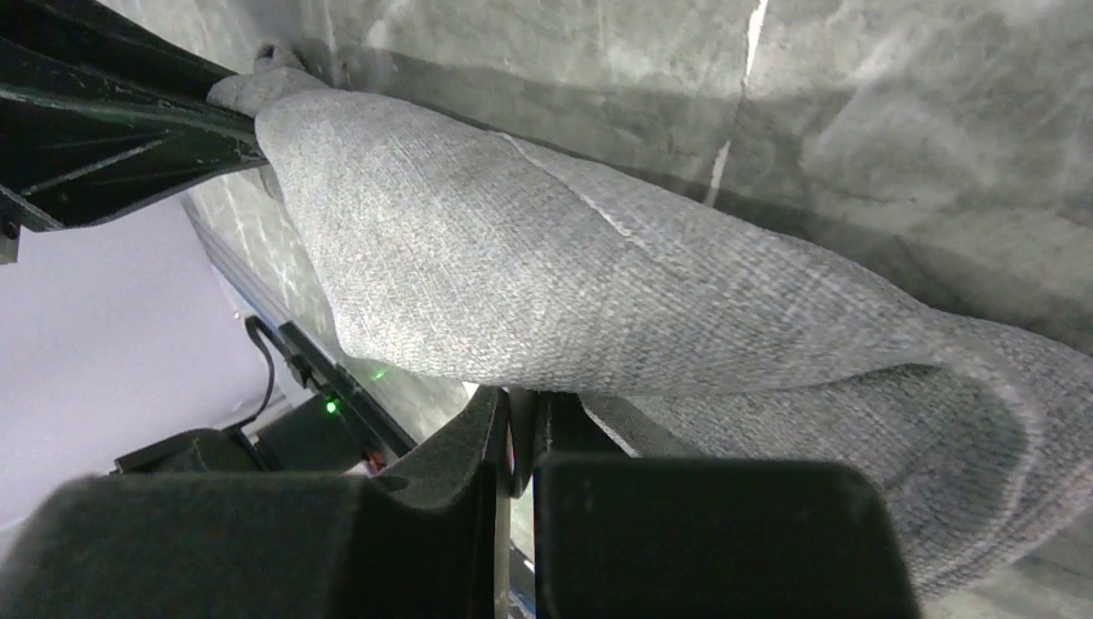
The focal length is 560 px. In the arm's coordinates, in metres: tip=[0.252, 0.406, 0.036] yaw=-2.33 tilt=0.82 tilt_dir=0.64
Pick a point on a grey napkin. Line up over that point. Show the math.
Grey napkin: pixel (525, 271)
Going straight down, the gripper lands at: (588, 339)
Error right in the picture ≈ 0.011 m (measured parallel to the ground, though from here the point appears left of the landing spot)
Error up in the picture ≈ 0.048 m
Picture right, in the arm's axes = (cos(yaw), sin(yaw)) = (cos(-2.33), sin(-2.33)) = (-0.688, -0.725)
Picture up, in the arm's axes = (-sin(yaw), cos(yaw)) = (0.725, -0.688)
Move = error right * picture right + error up * picture up = 0.011 * (-0.688, -0.725) + 0.048 * (0.725, -0.688) = (0.027, -0.041) m
New position = tip + move = (0.252, 0.406) + (0.027, -0.041) = (0.279, 0.365) m
Distance to move = sqrt(0.027^2 + (-0.041)^2) = 0.049 m
Lined up already (within 0.02 m)? 0.049 >= 0.02, so no
